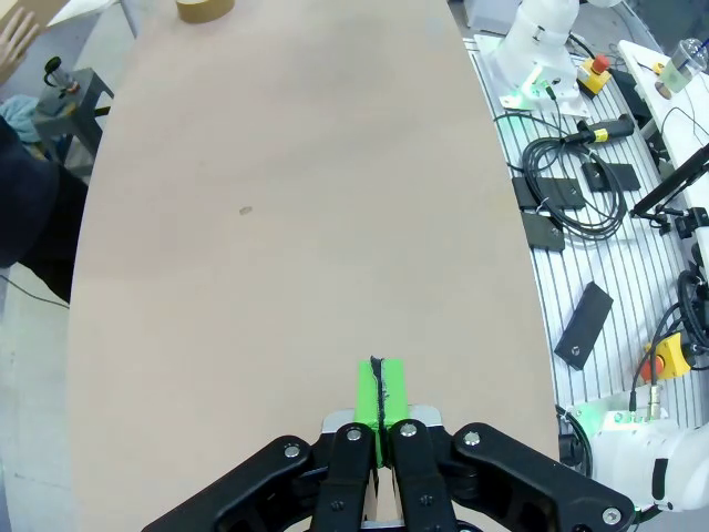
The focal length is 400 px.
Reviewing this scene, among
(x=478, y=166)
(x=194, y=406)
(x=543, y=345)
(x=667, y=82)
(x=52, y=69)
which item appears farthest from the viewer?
(x=52, y=69)

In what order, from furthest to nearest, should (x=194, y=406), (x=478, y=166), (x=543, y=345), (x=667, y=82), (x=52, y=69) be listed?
(x=52, y=69), (x=667, y=82), (x=478, y=166), (x=543, y=345), (x=194, y=406)

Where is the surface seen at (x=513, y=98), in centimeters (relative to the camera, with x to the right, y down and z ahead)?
(34.1, -36.5, 74.7)

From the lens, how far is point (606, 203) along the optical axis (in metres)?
0.689

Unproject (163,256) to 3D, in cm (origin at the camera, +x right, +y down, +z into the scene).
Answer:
(-23.1, -1.7, 45.3)

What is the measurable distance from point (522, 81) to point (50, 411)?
1.813m

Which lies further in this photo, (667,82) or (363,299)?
(667,82)

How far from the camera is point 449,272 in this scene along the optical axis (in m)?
0.467

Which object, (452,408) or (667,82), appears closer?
(452,408)

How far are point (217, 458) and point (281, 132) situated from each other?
416 mm

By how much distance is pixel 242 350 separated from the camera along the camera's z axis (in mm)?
425

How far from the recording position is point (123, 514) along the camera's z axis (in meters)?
0.351

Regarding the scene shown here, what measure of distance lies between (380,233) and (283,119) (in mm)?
217

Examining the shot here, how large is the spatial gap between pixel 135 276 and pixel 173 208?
9.9 cm

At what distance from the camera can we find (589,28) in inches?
83.60

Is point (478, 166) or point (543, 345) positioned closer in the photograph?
point (543, 345)

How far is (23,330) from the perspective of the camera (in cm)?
123.0

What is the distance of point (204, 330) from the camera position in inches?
16.88

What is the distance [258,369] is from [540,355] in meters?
0.329

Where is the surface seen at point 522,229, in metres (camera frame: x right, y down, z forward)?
(0.223, -0.053, 0.491)

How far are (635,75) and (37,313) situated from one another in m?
2.169

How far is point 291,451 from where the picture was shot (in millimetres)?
99

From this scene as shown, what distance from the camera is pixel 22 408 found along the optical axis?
1130mm
